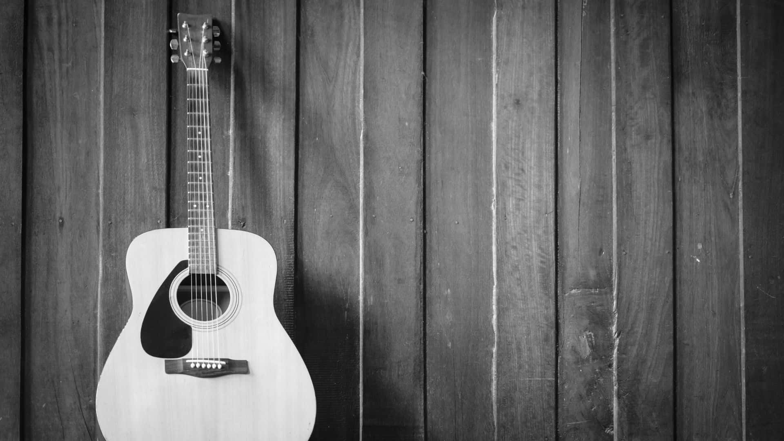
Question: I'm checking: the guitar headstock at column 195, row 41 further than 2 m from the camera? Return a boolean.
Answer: false

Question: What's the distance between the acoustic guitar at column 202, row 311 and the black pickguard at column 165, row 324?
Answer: approximately 0.08 m

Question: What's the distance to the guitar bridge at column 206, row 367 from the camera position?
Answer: approximately 1.47 m

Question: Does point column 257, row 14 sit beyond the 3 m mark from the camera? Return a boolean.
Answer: false

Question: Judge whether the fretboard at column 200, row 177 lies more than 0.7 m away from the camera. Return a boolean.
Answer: true

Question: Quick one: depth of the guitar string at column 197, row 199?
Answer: approximately 1.56 m

